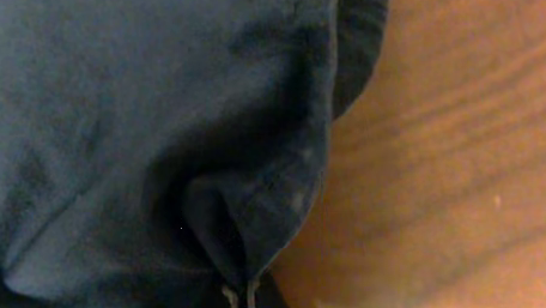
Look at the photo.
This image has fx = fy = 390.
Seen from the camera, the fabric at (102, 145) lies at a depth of 11.8 cm.
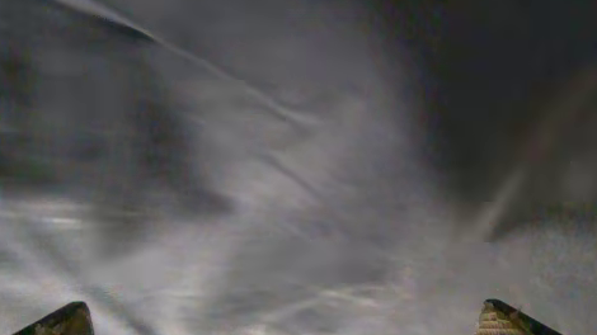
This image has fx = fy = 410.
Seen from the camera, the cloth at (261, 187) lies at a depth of 12.0 cm.
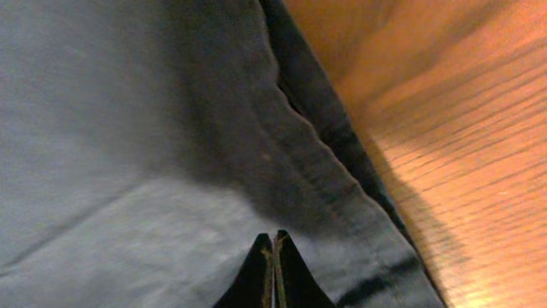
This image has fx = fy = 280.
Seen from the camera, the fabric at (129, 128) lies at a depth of 10.5 cm.
